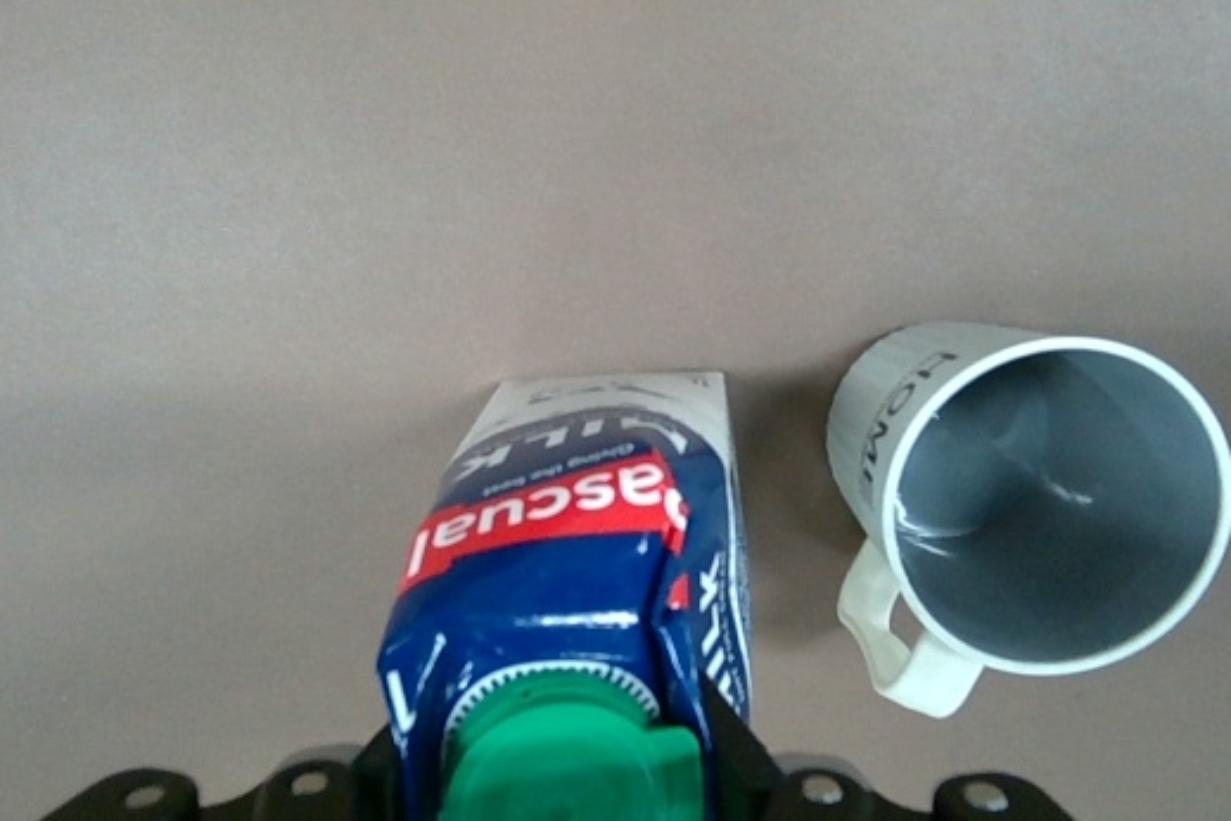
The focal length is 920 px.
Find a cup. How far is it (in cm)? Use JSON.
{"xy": [1037, 480], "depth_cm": 30.1}
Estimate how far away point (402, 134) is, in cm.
30.0
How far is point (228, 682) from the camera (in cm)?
33.0
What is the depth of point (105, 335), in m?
0.31
